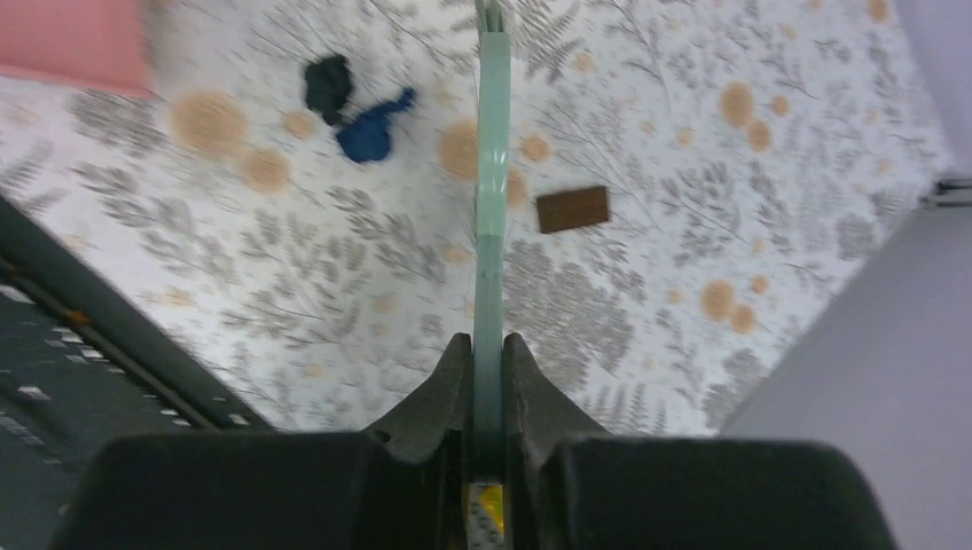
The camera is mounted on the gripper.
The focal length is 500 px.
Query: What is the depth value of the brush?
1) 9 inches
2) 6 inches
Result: 2
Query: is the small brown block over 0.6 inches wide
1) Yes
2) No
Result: 1
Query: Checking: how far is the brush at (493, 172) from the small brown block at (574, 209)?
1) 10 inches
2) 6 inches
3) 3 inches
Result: 1
